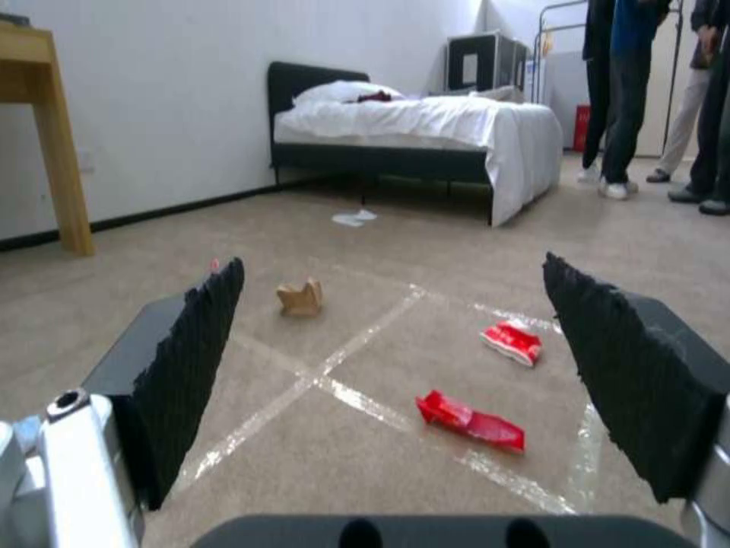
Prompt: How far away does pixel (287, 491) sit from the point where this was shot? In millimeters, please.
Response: Depth: 675mm.

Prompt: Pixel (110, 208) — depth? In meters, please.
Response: 2.292m.

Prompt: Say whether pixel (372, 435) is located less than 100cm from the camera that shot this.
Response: Yep

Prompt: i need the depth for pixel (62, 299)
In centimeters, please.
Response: Around 141.4cm.

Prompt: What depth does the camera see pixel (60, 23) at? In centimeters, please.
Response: Depth: 202.7cm.

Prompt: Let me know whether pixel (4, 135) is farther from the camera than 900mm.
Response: Yep

